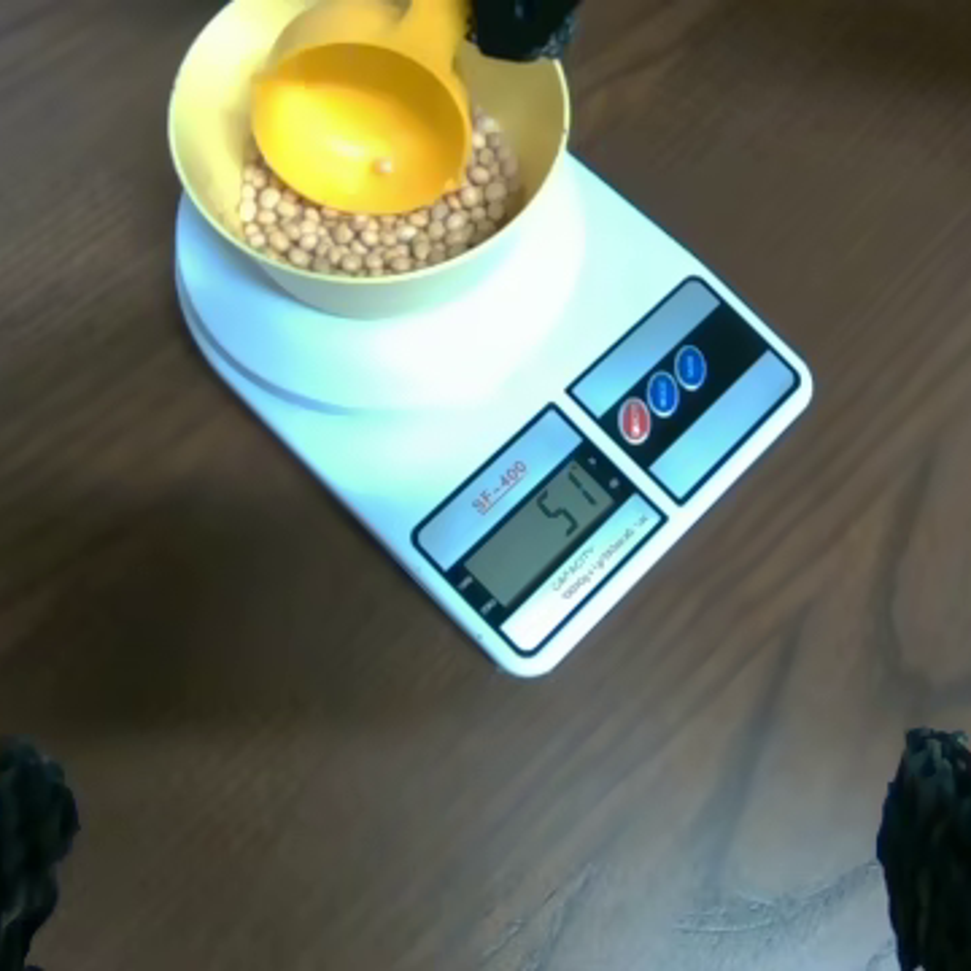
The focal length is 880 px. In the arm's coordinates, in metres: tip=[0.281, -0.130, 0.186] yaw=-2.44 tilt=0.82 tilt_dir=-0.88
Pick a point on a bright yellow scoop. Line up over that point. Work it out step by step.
Bright yellow scoop: at (360, 109)
Where the gripper would land: (474, 813)
Offset right in the image ≈ -0.035 m
Offset up in the image ≈ 0.189 m
Image right, in the arm's axes = (cos(yaw), sin(yaw)) = (cos(-2.44), sin(-2.44)) = (-0.764, -0.645)
Image up, in the arm's axes = (-sin(yaw), cos(yaw)) = (0.645, -0.764)
Move = offset right * image right + offset up * image up = -0.035 * (-0.764, -0.645) + 0.189 * (0.645, -0.764) = (0.149, -0.122) m
Goal = tip + move = (0.281, -0.130) + (0.149, -0.122) = (0.430, -0.252) m
Distance to move = sqrt(0.149^2 + (-0.122)^2) = 0.193 m
Lined up before the move (within 0.02 m)? 0.193 >= 0.02, so no
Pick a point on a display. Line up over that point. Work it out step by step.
Display: at (570, 503)
Where the gripper would land: (474, 813)
Offset right in the image ≈ 0.030 m
Offset up in the image ≈ 0.096 m
Image right, in the arm's axes = (cos(yaw), sin(yaw)) = (cos(-2.44), sin(-2.44)) = (-0.764, -0.645)
Image up, in the arm's axes = (-sin(yaw), cos(yaw)) = (0.645, -0.764)
Move = offset right * image right + offset up * image up = 0.030 * (-0.764, -0.645) + 0.096 * (0.645, -0.764) = (0.039, -0.093) m
Goal = tip + move = (0.281, -0.130) + (0.039, -0.093) = (0.320, -0.223) m
Distance to move = sqrt(0.039^2 + (-0.093)^2) = 0.101 m
Lined up before the move (within 0.02 m)? 0.101 >= 0.02, so no
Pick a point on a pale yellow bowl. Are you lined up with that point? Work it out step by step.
Pale yellow bowl: at (516, 90)
Where the gripper would land: (474, 813)
Offset right in the image ≈ 0.011 m
Offset up in the image ≈ 0.220 m
Image right, in the arm's axes = (cos(yaw), sin(yaw)) = (cos(-2.44), sin(-2.44)) = (-0.764, -0.645)
Image up, in the arm's axes = (-sin(yaw), cos(yaw)) = (0.645, -0.764)
Move = offset right * image right + offset up * image up = 0.011 * (-0.764, -0.645) + 0.220 * (0.645, -0.764) = (0.133, -0.175) m
Goal = tip + move = (0.281, -0.130) + (0.133, -0.175) = (0.414, -0.305) m
Distance to move = sqrt(0.133^2 + (-0.175)^2) = 0.220 m
Lined up (within 0.02 m)? 0.220 >= 0.02, so no
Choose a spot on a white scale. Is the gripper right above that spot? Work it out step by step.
White scale: at (527, 427)
Where the gripper would land: (474, 813)
Offset right in the image ≈ 0.016 m
Offset up in the image ≈ 0.121 m
Image right, in the arm's axes = (cos(yaw), sin(yaw)) = (cos(-2.44), sin(-2.44)) = (-0.764, -0.645)
Image up, in the arm's axes = (-sin(yaw), cos(yaw)) = (0.645, -0.764)
Move = offset right * image right + offset up * image up = 0.016 * (-0.764, -0.645) + 0.121 * (0.645, -0.764) = (0.066, -0.103) m
Goal = tip + move = (0.281, -0.130) + (0.066, -0.103) = (0.347, -0.233) m
Distance to move = sqrt(0.066^2 + (-0.103)^2) = 0.122 m
Lined up (within 0.02 m)? 0.122 >= 0.02, so no
